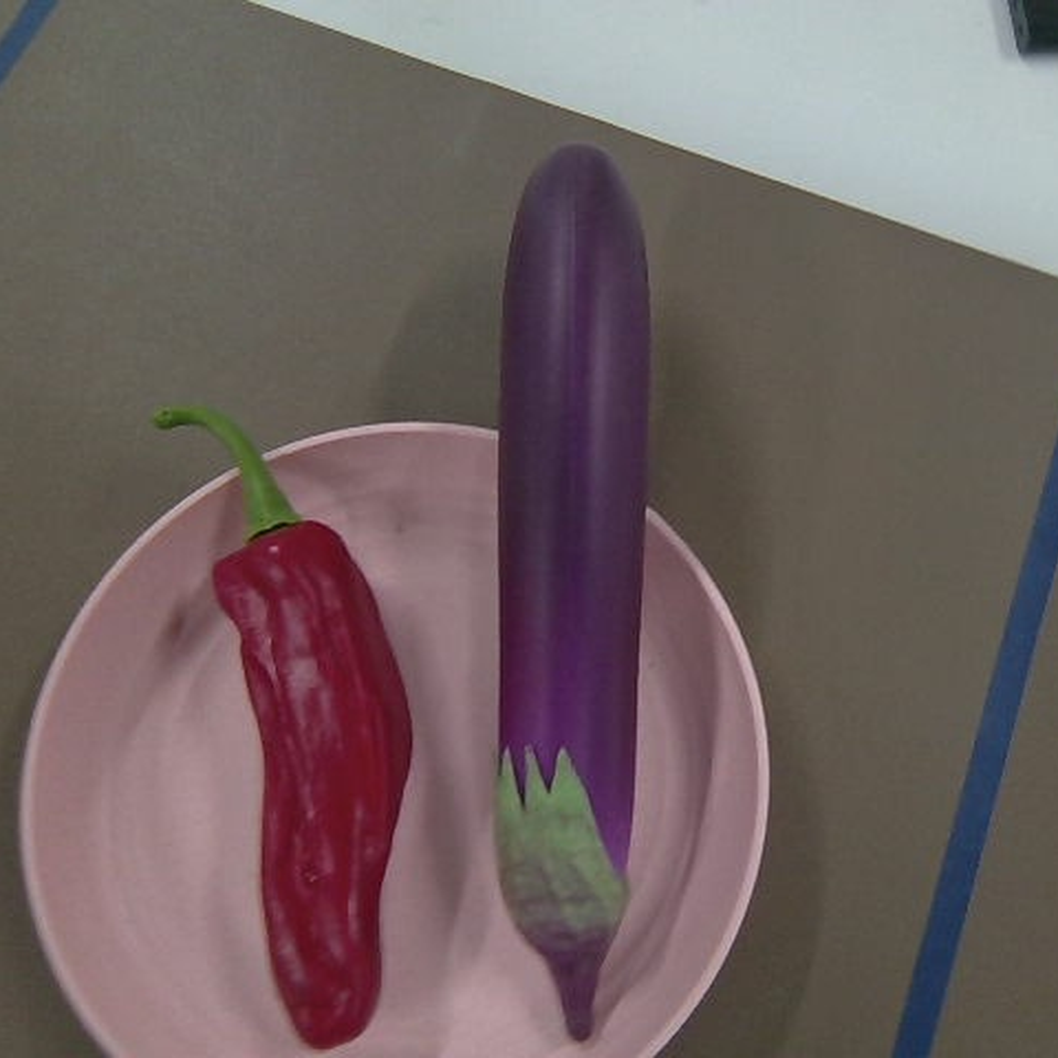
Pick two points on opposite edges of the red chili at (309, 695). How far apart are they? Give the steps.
Actual size ≈ 15.4 cm
Edges: (257, 450), (375, 1004)
Size in the image = √((375 − 257)² + (1004 − 450)²) = 566 px
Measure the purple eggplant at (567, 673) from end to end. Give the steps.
Actual size ≈ 23.5 cm
Edges: (560, 999), (580, 146)
Size in the image = √((580 − 560)² + (999 − 146)²) = 853 px
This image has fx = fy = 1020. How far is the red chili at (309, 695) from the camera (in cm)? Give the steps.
Distance = focal length × actual size ÷ size in the image = 1020 × 15.4 ÷ 566 = 27.8 cm
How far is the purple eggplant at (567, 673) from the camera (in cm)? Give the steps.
Distance = focal length × actual size ÷ size in the image = 1020 × 23.5 ÷ 853 = 28.1 cm
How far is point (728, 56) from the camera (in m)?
0.503
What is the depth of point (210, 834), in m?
0.292
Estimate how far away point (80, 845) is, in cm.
27.7
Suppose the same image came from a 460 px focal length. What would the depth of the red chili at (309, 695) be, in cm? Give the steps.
Distance = focal length × actual size ÷ size in the image = 460 × 15.4 ÷ 566 = 12.5 cm
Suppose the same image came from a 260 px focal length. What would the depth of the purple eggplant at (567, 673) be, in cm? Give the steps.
Distance = focal length × actual size ÷ size in the image = 260 × 23.5 ÷ 853 = 7.2 cm
